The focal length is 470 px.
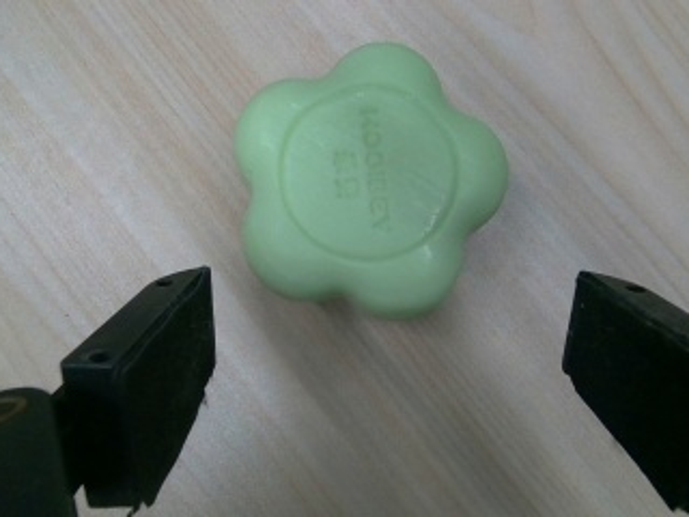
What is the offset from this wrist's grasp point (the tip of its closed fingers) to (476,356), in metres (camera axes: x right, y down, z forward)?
(0.030, 0.022, 0.025)

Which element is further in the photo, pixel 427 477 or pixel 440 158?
pixel 427 477

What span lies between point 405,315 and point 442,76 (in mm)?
77

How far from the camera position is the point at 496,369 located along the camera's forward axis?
0.452 feet

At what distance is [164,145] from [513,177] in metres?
0.104

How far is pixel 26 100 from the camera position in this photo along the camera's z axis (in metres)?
0.136

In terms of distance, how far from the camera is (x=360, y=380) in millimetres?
136

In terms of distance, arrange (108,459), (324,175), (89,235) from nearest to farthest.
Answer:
(108,459) → (324,175) → (89,235)

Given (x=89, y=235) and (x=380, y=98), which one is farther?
(x=89, y=235)

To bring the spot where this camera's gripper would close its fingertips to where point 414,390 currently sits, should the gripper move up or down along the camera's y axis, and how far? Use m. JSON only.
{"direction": "down", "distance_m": 0.032}

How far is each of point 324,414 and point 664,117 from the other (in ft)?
0.447

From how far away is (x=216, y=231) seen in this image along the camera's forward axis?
0.448 ft

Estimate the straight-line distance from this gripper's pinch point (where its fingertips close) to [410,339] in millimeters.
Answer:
32

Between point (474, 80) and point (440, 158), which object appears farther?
point (474, 80)

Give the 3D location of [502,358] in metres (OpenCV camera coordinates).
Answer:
(0.047, 0.030, 0.138)

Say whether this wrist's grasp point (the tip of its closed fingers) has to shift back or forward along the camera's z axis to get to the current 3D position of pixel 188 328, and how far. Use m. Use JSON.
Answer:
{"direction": "back", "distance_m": 0.031}

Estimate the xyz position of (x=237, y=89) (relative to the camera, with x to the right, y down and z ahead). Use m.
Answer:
(-0.032, -0.050, 0.138)

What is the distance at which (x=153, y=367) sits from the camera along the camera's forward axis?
6.9cm

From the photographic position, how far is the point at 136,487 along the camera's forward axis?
2.59 inches

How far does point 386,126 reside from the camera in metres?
0.103

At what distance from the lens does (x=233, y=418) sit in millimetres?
135

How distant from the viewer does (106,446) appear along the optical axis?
6.4 cm

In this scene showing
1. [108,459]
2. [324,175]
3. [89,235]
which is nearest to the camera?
[108,459]

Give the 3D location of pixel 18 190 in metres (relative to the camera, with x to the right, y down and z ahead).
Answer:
(-0.095, -0.020, 0.135)

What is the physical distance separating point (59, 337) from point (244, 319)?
0.175 ft

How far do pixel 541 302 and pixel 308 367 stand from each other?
7.1 cm

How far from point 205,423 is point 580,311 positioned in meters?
0.103
